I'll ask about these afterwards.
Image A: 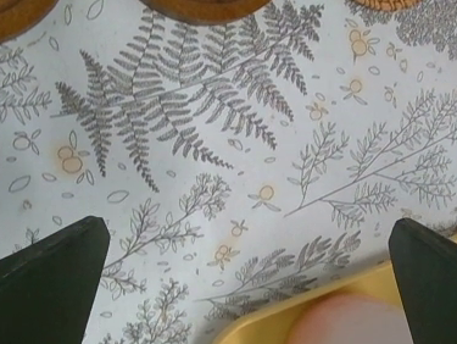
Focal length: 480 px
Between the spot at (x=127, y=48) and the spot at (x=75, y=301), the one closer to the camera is the spot at (x=75, y=301).
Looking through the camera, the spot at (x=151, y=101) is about 24 cm away.
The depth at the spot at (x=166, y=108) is 25 cm.
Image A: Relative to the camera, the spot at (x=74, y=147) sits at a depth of 23 cm.
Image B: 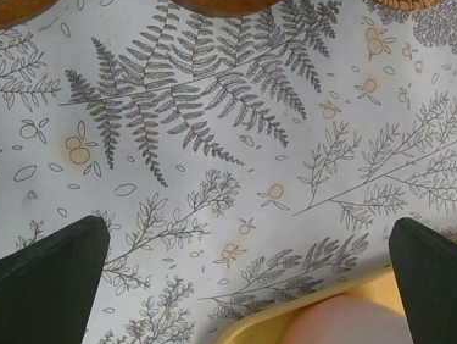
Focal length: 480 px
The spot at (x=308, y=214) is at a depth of 27 cm.
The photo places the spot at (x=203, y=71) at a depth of 24 cm.
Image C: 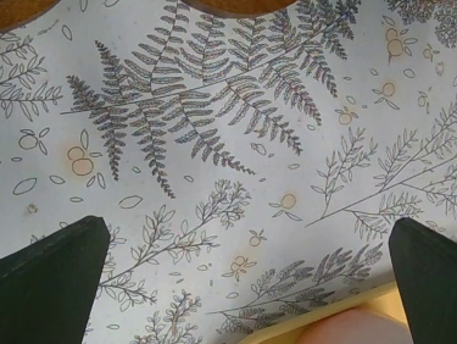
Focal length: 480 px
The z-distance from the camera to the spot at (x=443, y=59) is 28 cm.
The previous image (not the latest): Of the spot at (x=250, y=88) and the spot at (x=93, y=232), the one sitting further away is the spot at (x=250, y=88).
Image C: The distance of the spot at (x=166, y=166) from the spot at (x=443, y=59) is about 18 cm.
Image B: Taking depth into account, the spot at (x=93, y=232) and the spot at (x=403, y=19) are 24 cm apart.
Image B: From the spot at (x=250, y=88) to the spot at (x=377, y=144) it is 9 cm.
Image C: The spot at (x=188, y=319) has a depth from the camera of 24 cm.
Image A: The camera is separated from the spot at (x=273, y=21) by 27 cm.
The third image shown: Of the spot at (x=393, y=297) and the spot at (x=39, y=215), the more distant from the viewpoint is the spot at (x=393, y=297).
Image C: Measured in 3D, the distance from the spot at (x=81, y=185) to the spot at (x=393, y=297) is 19 cm.
